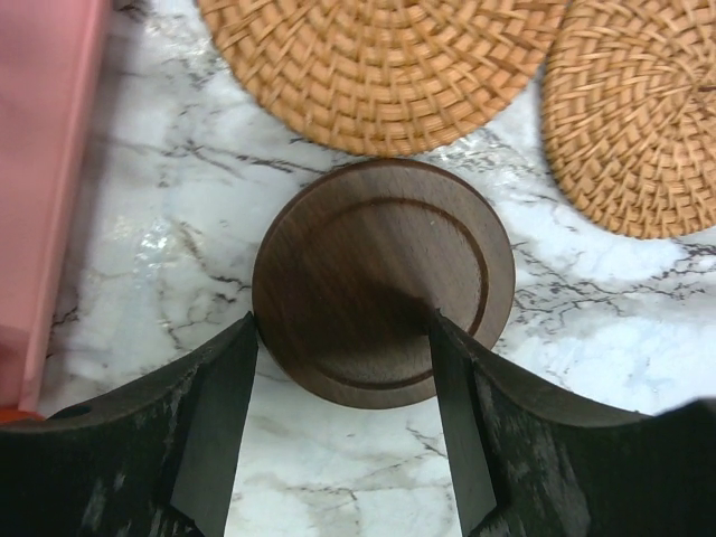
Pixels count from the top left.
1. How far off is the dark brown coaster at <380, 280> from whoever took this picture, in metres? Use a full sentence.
Seen from the camera, the dark brown coaster at <380, 280> lies at a depth of 0.145 m.
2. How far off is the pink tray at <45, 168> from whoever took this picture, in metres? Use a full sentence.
Seen from the camera, the pink tray at <45, 168> lies at a depth of 0.126 m.
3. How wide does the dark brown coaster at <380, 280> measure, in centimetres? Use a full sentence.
The breadth of the dark brown coaster at <380, 280> is about 8.8 cm.
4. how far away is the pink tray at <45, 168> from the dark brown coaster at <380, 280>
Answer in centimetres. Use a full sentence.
In the real scene, the dark brown coaster at <380, 280> and the pink tray at <45, 168> are separated by 10.5 cm, point to point.
